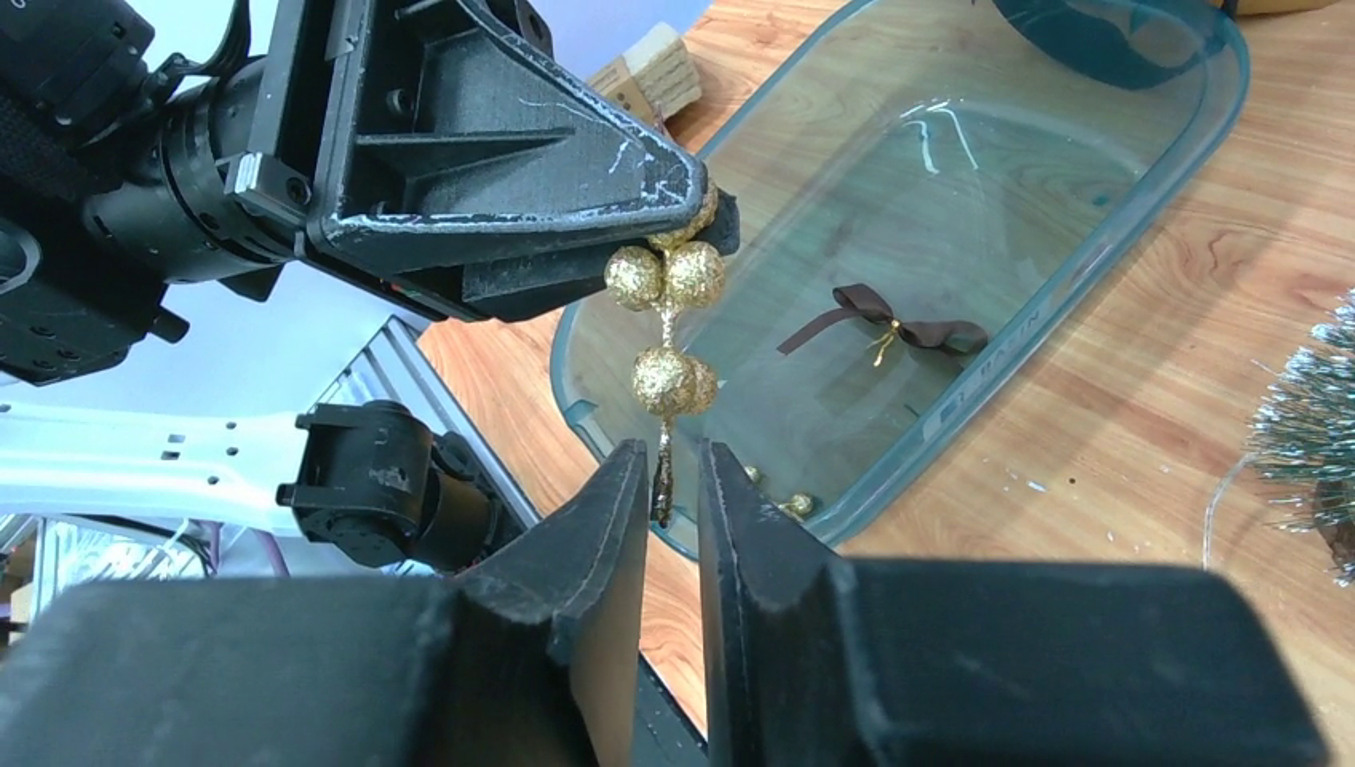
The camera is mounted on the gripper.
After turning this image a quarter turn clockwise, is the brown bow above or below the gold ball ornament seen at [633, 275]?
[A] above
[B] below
B
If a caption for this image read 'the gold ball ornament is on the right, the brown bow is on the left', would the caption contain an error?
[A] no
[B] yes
B
